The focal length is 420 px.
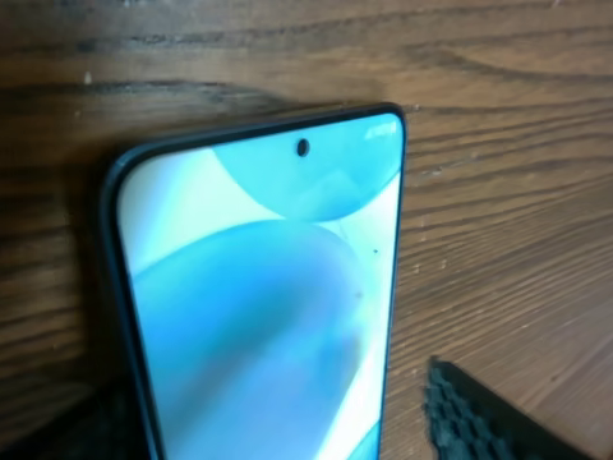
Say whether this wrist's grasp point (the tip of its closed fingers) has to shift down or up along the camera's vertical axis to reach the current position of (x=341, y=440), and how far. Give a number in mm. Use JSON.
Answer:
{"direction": "down", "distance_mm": 27}

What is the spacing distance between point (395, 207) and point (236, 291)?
46 mm

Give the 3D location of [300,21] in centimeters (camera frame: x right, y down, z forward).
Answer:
(-0.1, -4.4, 8.7)

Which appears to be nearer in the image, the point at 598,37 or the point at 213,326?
the point at 213,326

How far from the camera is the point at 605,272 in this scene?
0.722 ft

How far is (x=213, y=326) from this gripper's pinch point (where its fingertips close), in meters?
0.025

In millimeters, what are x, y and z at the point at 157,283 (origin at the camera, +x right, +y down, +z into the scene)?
(-27, 10, 75)

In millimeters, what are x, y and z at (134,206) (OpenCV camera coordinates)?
(-29, -4, 69)

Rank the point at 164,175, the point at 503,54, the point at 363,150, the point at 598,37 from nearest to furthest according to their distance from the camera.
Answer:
the point at 164,175 → the point at 363,150 → the point at 503,54 → the point at 598,37

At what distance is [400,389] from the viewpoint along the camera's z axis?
0.500 ft

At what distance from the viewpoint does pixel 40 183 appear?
72 mm

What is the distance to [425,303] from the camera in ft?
0.470

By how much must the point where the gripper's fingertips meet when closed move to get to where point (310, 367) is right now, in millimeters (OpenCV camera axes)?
(4, 0, 7)

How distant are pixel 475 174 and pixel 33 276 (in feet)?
0.405

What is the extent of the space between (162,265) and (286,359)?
0.127 feet

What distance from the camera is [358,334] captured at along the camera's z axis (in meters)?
0.110

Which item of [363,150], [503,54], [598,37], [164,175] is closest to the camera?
[164,175]

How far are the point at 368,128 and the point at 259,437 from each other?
3.02 inches

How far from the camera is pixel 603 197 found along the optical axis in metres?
0.189

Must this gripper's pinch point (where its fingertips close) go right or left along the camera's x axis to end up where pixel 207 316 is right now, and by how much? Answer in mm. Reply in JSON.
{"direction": "left", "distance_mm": 17}

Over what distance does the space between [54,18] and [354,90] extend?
62 millimetres

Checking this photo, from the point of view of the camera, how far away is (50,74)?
0.067 metres

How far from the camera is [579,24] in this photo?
13.8cm

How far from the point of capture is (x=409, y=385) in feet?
0.507

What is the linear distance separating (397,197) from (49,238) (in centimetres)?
7.7

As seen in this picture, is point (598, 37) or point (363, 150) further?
point (598, 37)

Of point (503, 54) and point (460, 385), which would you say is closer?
point (460, 385)
